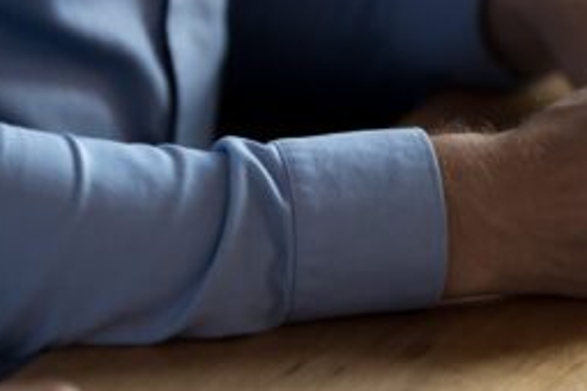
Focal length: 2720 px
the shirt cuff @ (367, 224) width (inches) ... 3.0
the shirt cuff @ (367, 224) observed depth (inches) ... 44.6
